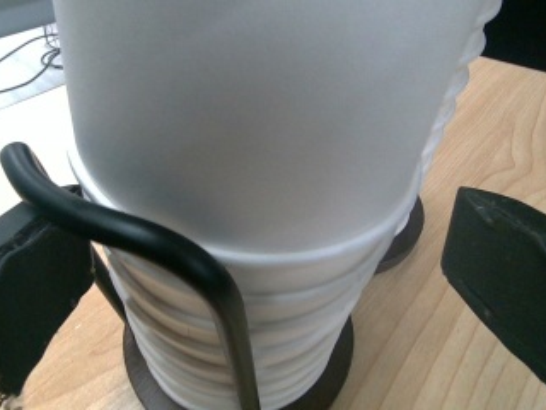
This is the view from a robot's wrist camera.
Operator: From the camera, how far is the point at [459, 98] (metres)? Roughly is fine.
Robot: 0.36 metres
Operator: Give an estimate of the distance between the point at [492, 301] and the point at [459, 98]. (Unit: metres) Roughly is fine.
Robot: 0.33 metres
Operator: Tell me the distance from the camera to the point at [425, 180]. (Unit: metres) Roughly is fine.
Robot: 0.28 metres
Operator: Looking at this photo, what's the depth of the point at [517, 135] (metres)? Roughly is fine.
Robot: 0.32 metres
Operator: Which of the point at [435, 222] and the point at [492, 301] is the camera farther from?
Robot: The point at [435, 222]
Operator: which one closer to camera, the point at [128, 279] or the point at [418, 204]?
Robot: The point at [128, 279]
Operator: Please determine how far apart the point at [425, 180] and the point at [517, 135] are. (Unit: metres) Roughly is fine.
Robot: 0.11 metres
